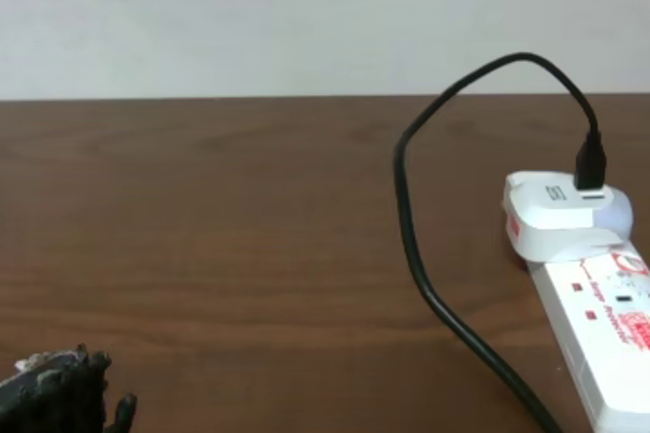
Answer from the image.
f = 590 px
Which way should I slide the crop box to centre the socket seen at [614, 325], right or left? Right.
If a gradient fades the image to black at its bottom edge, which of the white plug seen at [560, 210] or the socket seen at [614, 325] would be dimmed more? The socket.
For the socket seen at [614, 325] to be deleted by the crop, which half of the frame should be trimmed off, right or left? Right.
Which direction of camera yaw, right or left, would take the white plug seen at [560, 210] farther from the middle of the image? Left.
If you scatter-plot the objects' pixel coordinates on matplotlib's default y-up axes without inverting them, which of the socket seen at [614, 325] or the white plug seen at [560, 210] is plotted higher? The socket.
